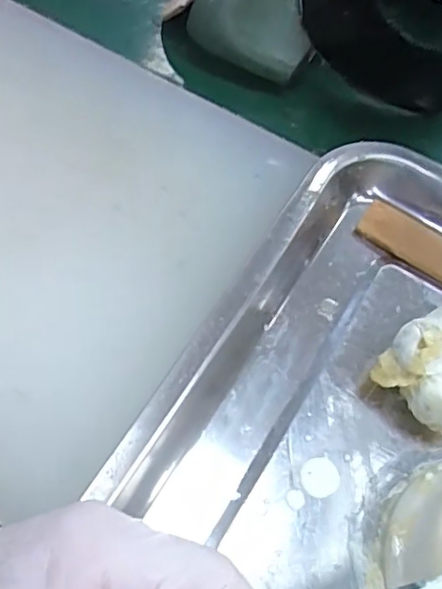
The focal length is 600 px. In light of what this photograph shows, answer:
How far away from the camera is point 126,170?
1.072ft

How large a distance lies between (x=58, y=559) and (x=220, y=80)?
1.117 ft

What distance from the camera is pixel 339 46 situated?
15.81 inches

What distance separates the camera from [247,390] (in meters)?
0.27

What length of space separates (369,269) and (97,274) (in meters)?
0.14

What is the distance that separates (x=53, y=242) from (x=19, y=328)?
5.1 centimetres

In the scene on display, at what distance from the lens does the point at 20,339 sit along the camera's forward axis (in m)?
0.28

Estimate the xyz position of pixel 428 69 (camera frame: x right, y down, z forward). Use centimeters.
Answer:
(13.1, -14.0, 39.7)

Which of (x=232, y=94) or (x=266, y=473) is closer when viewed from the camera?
(x=266, y=473)

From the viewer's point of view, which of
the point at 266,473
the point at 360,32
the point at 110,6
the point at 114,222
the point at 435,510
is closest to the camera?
the point at 435,510

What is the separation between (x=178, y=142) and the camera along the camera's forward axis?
334 millimetres

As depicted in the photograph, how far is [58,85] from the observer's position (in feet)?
1.13

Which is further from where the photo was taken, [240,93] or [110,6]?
[110,6]

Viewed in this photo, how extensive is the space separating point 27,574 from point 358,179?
0.807ft

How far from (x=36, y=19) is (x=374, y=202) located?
0.741ft

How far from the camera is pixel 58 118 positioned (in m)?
0.34

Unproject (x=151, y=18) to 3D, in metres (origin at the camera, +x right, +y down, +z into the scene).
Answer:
(-0.060, -0.238, 0.551)

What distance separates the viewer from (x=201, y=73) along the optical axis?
41.8 centimetres

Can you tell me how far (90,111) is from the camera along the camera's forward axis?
34.0cm

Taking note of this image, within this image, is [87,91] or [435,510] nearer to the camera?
[435,510]

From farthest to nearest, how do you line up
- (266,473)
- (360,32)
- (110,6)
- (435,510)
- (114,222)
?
(110,6) → (360,32) → (114,222) → (266,473) → (435,510)

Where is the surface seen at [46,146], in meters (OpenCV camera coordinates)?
(-0.092, -0.078, 0.329)

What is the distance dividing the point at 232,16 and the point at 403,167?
0.16 metres
